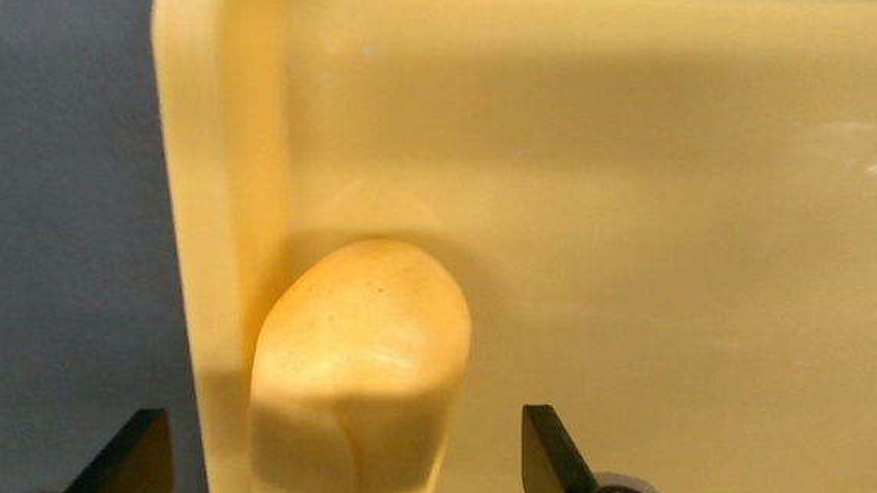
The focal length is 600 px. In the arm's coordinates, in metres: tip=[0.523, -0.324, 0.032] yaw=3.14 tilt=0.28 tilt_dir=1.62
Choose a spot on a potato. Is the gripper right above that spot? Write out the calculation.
Potato: pixel (358, 416)
Where the gripper would land: (348, 446)
Offset right in the picture ~ 0.004 m
Offset up in the picture ~ 0.018 m
Picture right, in the arm's axes = (cos(yaw), sin(yaw)) = (cos(3.14), sin(3.14)) = (-1.000, 0.002)
Picture up, in the arm's axes = (-sin(yaw), cos(yaw)) = (-0.002, -1.000)
Move = offset right * picture right + offset up * picture up = 0.004 * (-1.000, 0.002) + 0.018 * (-0.002, -1.000) = (-0.004, -0.018) m
Goal = tip + move = (0.523, -0.324) + (-0.004, -0.018) = (0.519, -0.342) m
Distance to move = sqrt((-0.004)**2 + (-0.018)**2) = 0.018 m
Lined up (within 0.02 m)? 0.018 < 0.02, so yes
